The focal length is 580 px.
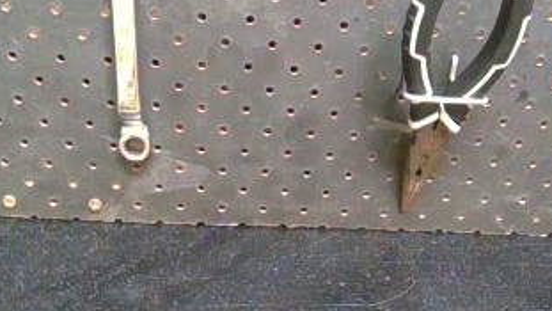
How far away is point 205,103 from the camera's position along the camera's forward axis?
341mm

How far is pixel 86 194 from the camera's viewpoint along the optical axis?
1.195ft

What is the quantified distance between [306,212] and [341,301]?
73 mm

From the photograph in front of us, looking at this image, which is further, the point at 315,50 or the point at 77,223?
the point at 77,223

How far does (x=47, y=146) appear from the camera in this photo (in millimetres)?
350

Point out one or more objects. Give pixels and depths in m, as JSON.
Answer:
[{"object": "wrench", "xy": [125, 9], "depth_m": 0.313}, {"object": "pliers", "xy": [419, 50], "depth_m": 0.286}]

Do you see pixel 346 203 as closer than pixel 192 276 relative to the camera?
No

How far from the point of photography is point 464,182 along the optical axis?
0.364 metres

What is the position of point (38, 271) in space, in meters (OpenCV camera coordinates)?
(-0.136, 0.066, 0.326)

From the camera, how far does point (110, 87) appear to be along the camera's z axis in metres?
0.335

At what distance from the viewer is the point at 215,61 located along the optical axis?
1.083 feet

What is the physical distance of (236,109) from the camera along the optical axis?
34.2cm

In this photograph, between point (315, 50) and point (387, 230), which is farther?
point (387, 230)

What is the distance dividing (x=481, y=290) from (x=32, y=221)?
0.279 meters

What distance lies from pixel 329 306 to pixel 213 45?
0.159 metres

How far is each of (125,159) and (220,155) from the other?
59 millimetres

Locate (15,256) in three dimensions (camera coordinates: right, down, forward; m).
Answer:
(-0.153, 0.059, 0.335)

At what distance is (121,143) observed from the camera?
0.346m
